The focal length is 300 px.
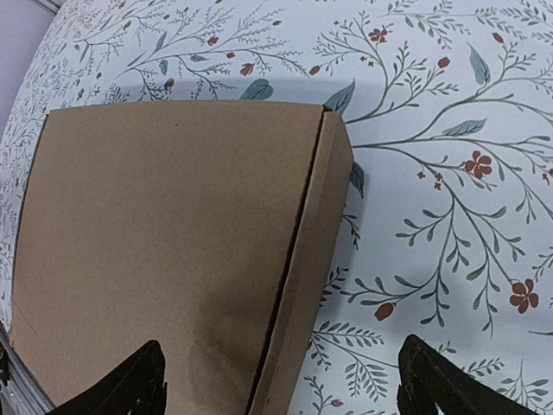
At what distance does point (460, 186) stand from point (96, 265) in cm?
20.3

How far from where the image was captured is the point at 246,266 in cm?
10.8

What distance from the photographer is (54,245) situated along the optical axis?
162mm

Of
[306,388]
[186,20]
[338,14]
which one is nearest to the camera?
[306,388]

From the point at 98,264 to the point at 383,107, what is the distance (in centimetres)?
18.5

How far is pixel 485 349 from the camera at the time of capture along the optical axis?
11.6cm

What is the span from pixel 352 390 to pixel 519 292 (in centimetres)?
10.6

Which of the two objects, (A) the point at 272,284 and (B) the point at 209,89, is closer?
(A) the point at 272,284

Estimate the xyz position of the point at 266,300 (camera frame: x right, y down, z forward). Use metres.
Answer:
(-0.004, 0.034, 0.103)

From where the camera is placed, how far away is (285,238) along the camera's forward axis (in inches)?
4.10

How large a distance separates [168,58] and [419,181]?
0.772ft

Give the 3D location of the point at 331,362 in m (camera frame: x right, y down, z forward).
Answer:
(0.030, 0.086, 0.145)

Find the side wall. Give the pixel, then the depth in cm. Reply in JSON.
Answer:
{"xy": [304, 277], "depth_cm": 10.8}

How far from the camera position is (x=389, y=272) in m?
0.144

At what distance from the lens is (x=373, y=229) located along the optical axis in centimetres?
15.1

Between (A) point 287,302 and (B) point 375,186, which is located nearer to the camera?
(A) point 287,302

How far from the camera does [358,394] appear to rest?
0.136 m

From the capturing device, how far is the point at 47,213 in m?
0.172
